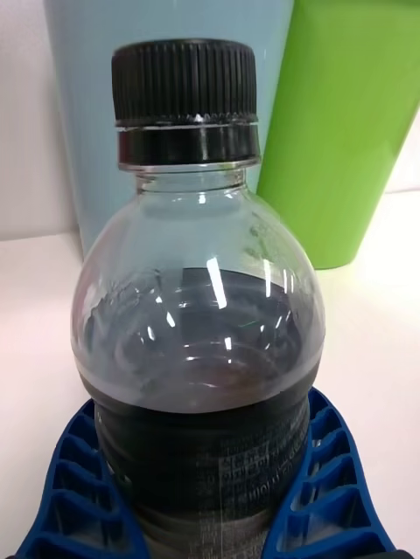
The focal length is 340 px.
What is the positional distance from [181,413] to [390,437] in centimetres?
18.1

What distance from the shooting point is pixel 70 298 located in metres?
0.285

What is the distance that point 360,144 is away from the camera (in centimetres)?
27.4

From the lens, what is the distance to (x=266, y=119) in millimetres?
239

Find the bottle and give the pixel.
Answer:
(200,348)

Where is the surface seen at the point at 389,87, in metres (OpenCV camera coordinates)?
(0.133, -0.143, 0.251)

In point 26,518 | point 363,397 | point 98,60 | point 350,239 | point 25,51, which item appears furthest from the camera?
point 350,239

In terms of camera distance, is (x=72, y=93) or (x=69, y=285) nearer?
(x=72, y=93)

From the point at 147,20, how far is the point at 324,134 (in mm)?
160

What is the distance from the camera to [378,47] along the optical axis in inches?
9.20

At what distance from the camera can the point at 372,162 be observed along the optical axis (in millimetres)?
287

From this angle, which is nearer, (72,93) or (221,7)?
(221,7)

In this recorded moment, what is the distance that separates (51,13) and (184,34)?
0.264 ft

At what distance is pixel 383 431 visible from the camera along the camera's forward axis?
209 mm

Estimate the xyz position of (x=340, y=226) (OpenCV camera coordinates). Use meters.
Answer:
(0.123, -0.051, 0.319)

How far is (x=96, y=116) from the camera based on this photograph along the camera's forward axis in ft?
0.660

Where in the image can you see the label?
(200, 462)

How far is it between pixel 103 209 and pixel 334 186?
0.191m

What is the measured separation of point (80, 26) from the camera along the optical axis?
0.579 feet
